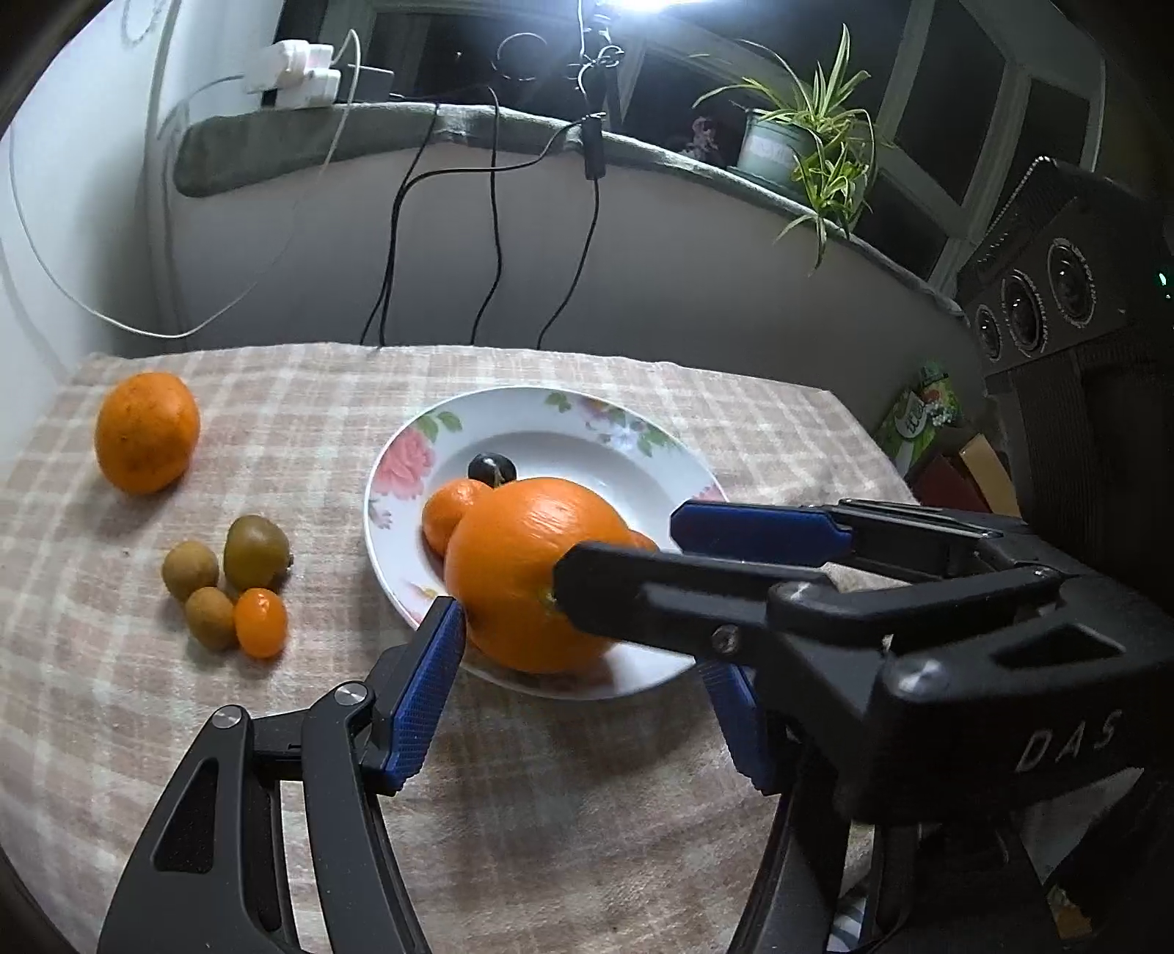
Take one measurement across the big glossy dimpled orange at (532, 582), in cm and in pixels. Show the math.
Actual span ~ 5.9 cm
Endpoints: (494, 663), (580, 485)
Span in the image = sqrt((580 - 494)**2 + (663 - 485)**2) = 198 px
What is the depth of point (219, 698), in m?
0.120
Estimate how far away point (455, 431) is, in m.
0.230
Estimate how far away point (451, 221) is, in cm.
38.1
